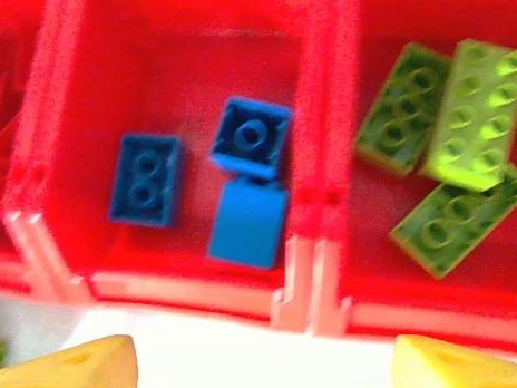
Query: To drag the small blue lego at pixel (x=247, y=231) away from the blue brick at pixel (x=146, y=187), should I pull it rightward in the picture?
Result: yes
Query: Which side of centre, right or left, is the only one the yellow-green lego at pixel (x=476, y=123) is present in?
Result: right
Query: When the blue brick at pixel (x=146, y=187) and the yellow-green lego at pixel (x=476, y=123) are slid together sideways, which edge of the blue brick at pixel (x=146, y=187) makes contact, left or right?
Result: right
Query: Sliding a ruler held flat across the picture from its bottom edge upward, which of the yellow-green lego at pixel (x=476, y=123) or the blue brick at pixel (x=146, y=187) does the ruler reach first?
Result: the blue brick
